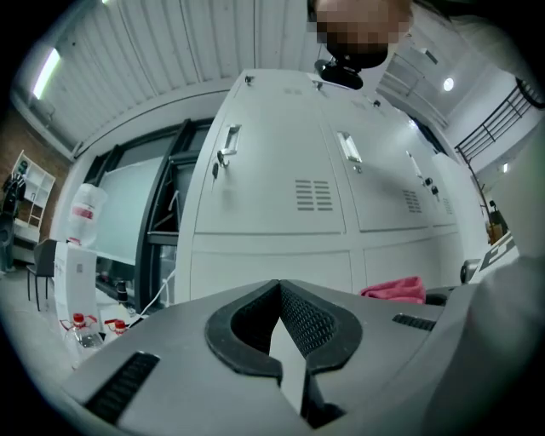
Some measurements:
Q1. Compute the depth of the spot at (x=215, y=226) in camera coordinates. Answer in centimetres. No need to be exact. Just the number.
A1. 20

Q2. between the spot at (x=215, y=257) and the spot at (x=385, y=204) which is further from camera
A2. spot at (x=385, y=204)

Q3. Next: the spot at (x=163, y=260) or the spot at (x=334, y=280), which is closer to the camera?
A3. spot at (x=334, y=280)

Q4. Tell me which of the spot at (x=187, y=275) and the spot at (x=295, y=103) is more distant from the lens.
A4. spot at (x=295, y=103)

